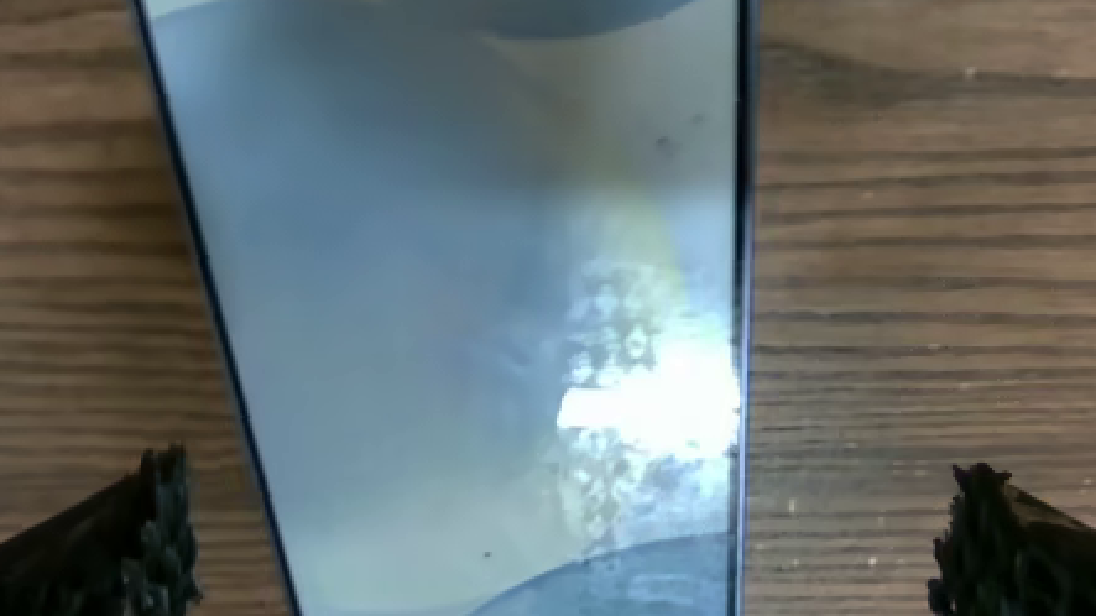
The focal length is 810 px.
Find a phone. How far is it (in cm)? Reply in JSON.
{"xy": [446, 18], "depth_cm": 9.8}
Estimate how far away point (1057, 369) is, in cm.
12.4
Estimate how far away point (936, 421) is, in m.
0.128
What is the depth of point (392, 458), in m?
0.123
